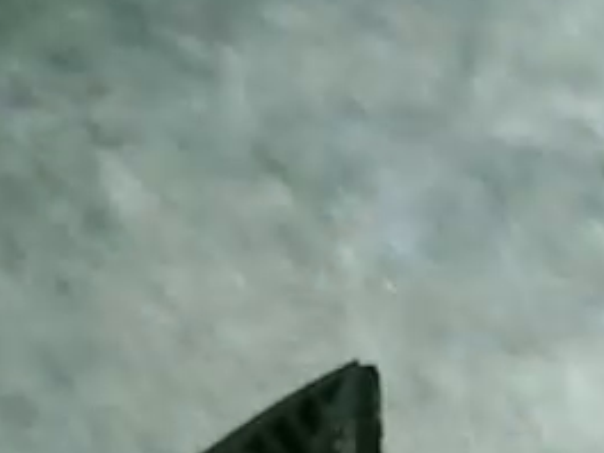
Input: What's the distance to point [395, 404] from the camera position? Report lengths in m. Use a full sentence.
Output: Looking through the camera, point [395, 404] is about 0.204 meters away.
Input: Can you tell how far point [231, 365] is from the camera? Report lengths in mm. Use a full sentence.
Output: In camera coordinates, point [231, 365] has a depth of 208 millimeters.
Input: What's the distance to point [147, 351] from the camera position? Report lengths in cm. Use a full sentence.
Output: In camera coordinates, point [147, 351] has a depth of 21.0 centimeters.
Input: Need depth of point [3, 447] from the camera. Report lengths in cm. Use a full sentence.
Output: Along the camera's viewing axis, point [3, 447] is 21.9 centimeters out.
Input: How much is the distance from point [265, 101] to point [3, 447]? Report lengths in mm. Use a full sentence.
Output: A straight line from point [265, 101] to point [3, 447] would be 88 millimeters long.
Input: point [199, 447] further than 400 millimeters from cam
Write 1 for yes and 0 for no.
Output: 0
